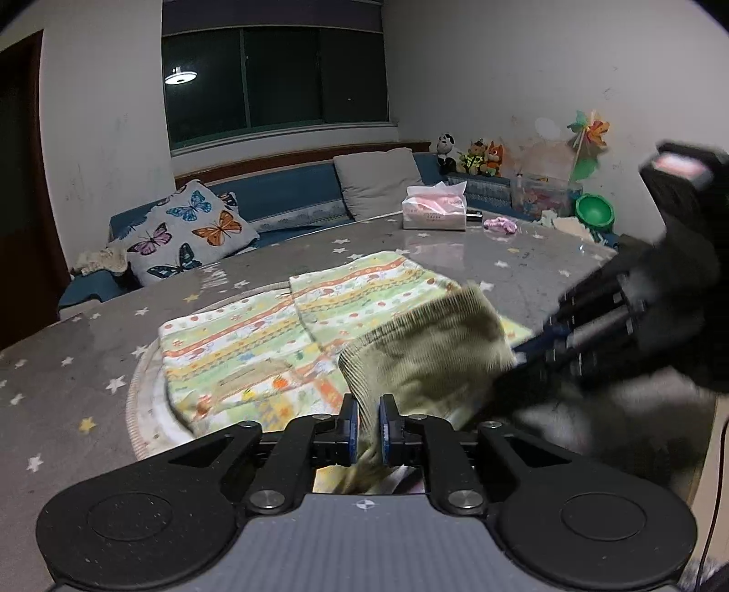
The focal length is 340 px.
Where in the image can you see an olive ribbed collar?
[428,360]

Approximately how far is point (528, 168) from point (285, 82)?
6.869ft

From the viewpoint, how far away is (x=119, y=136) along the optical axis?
1.30m

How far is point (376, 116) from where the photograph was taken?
114.37 inches

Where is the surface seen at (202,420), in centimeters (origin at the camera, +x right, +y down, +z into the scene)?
(-12.7, 7.8, 23.0)

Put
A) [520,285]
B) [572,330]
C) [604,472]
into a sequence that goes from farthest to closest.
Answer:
[520,285] > [572,330] > [604,472]

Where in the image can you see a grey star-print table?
(69,401)

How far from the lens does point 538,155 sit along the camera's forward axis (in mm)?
1891

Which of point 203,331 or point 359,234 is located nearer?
point 203,331

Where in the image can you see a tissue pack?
(435, 212)

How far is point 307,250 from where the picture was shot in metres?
0.57

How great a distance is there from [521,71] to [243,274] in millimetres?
2360

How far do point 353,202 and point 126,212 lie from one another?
1.38 m

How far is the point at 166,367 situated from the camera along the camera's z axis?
295 mm

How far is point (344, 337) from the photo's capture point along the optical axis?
12.88 inches

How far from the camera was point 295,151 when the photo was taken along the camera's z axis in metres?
2.36

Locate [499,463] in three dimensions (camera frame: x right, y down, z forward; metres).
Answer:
(0.033, 0.036, 0.075)

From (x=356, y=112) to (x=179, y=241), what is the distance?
2302mm

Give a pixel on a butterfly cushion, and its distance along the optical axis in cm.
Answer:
(192, 232), 138.1 cm

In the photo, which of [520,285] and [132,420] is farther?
[520,285]

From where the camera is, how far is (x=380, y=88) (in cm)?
278.6

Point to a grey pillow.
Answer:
(378, 182)
